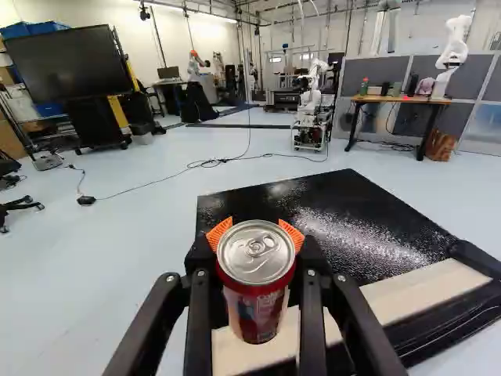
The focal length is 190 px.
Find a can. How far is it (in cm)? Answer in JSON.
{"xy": [263, 290], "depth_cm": 11.9}
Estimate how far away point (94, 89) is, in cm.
283.6
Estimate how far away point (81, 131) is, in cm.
327.9
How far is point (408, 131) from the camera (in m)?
2.849
